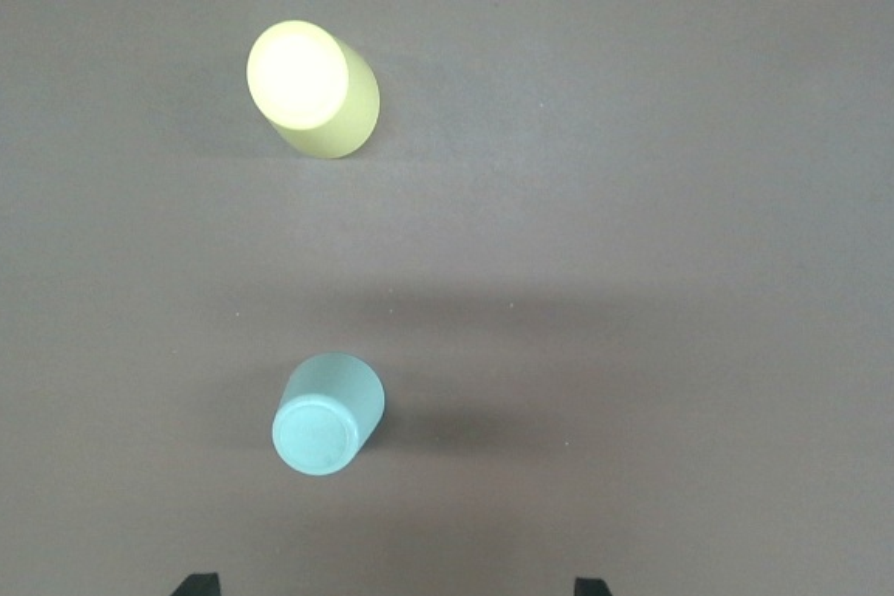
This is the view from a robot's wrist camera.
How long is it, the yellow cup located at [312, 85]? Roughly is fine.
About 4 inches.
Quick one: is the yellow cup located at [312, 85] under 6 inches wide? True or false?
True.
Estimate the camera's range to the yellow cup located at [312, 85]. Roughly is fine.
About 13 inches.
